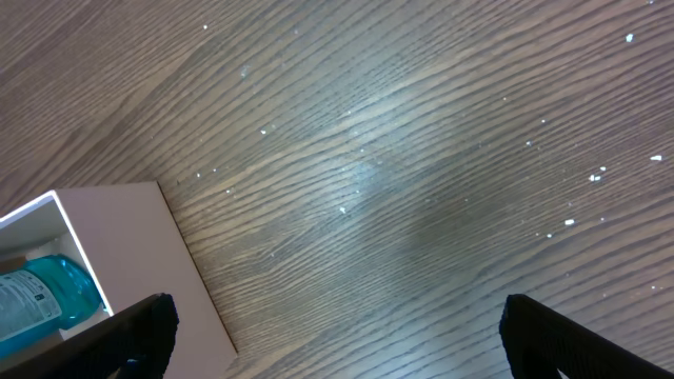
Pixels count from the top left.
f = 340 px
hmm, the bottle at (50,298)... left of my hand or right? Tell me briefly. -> Left for the bottle at (50,298).
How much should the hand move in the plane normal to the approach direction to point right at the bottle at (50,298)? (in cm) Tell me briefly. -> You'd move 26.2 centimetres to the left and 15.0 centimetres down.
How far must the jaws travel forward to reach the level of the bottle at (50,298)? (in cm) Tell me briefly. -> I'd say 16.7 centimetres.
